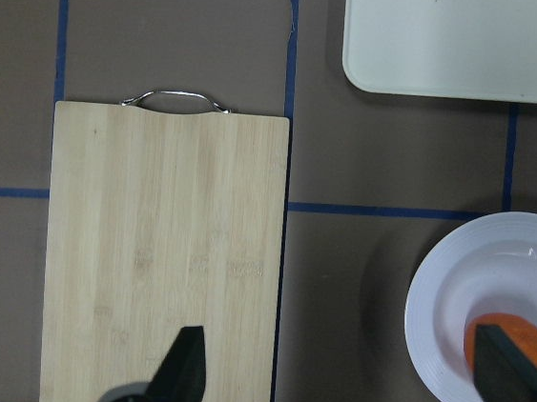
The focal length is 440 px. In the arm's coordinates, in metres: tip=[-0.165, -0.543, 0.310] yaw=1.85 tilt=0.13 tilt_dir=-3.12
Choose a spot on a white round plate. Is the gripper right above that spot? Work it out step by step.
White round plate: pixel (520, 263)
Spot straight below the gripper: (306, 235)
Error right in the image ≈ 0.228 m
Error up in the image ≈ -0.035 m
Image right, in the arm's axes = (cos(yaw), sin(yaw)) = (cos(1.85), sin(1.85)) = (-0.276, 0.961)
Image up, in the arm's axes = (-sin(yaw), cos(yaw)) = (-0.961, -0.276)
Move = error right × image right + error up × image up = 0.228 × (-0.276, 0.961) + (-0.035) × (-0.961, -0.276) = (-0.029, 0.229) m
Target = tip + move = (-0.165, -0.543) + (-0.029, 0.229) = (-0.194, -0.314) m
Distance to move = √((-0.029)² + 0.229²) = 0.231 m
Lined up (within 0.02 m)? 0.231 ≥ 0.02, so no
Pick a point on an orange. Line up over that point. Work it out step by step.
Orange: pixel (526, 336)
Spot straight below the gripper: (306, 235)
Error right in the image ≈ 0.207 m
Error up in the image ≈ -0.096 m
Image right, in the arm's axes = (cos(yaw), sin(yaw)) = (cos(1.85), sin(1.85)) = (-0.276, 0.961)
Image up, in the arm's axes = (-sin(yaw), cos(yaw)) = (-0.961, -0.276)
Move = error right × image right + error up × image up = 0.207 × (-0.276, 0.961) + (-0.096) × (-0.961, -0.276) = (0.035, 0.225) m
Target = tip + move = (-0.165, -0.543) + (0.035, 0.225) = (-0.130, -0.318) m
Distance to move = √(0.035² + 0.225²) = 0.228 m
Lined up already (within 0.02 m)? 0.228 ≥ 0.02, so no
